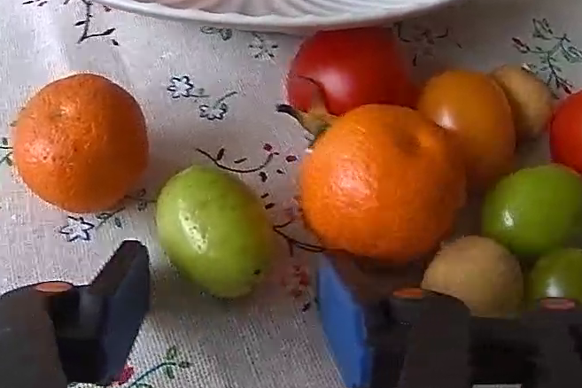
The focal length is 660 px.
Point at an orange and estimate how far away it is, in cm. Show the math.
Position in the image: (81, 132)
Edges: (32, 192), (130, 95)
Size in the image = sqrt((130 - 32)^2 + (192 - 95)^2) = 138 px
Actual size: about 3.5 cm
Depth = focal length * actual size / size in the image = 660 * 3.5 / 138 = 16.7 cm
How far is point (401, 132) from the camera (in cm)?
15.3
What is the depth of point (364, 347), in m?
0.10
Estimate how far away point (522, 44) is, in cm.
23.7
